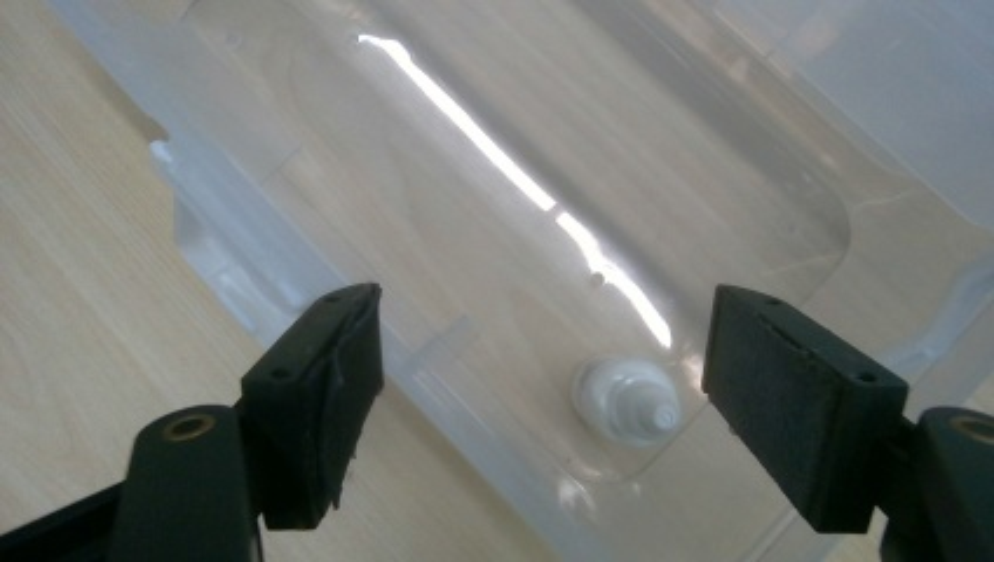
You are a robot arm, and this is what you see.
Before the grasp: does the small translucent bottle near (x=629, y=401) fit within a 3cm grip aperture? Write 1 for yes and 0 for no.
0
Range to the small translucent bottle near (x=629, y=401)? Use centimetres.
22.3
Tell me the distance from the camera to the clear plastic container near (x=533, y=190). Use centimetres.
23.6
